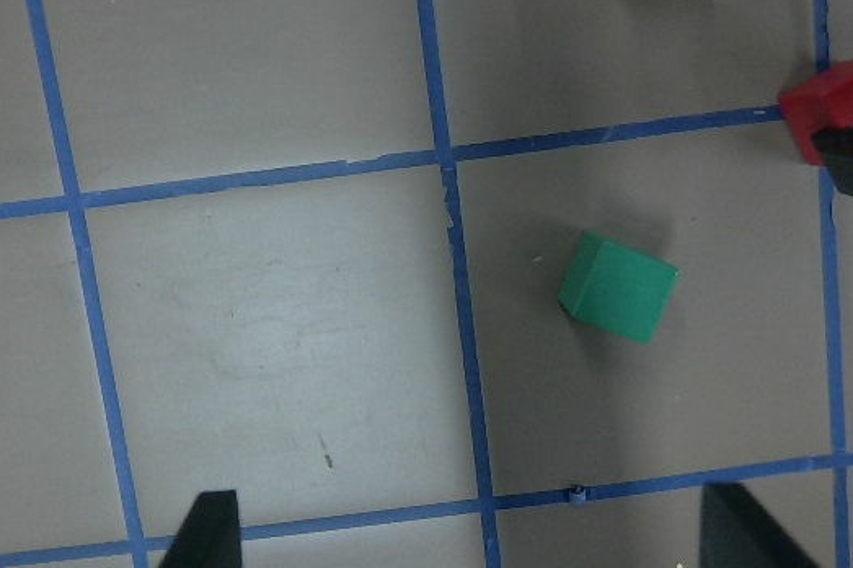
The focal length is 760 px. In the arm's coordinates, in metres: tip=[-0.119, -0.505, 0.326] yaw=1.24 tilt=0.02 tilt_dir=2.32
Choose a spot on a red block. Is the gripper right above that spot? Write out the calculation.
Red block: pixel (852, 93)
Spot straight below the gripper: (424, 270)
Offset right in the picture ≈ 0.243 m
Offset up in the picture ≈ 0.103 m
Picture right, in the arm's axes = (cos(yaw), sin(yaw)) = (cos(1.24), sin(1.24)) = (0.325, 0.946)
Picture up, in the arm's axes = (-sin(yaw), cos(yaw)) = (-0.946, 0.325)
Move = offset right × picture right + offset up × picture up = 0.243 × (0.325, 0.946) + 0.103 × (-0.946, 0.325) = (-0.018, 0.263) m
Target = tip + move = (-0.119, -0.505) + (-0.018, 0.263) = (-0.137, -0.242) m
Length of the move = √((-0.018)² + 0.263²) = 0.264 m
Lined up (within 0.02 m)? 0.264 ≥ 0.02, so no
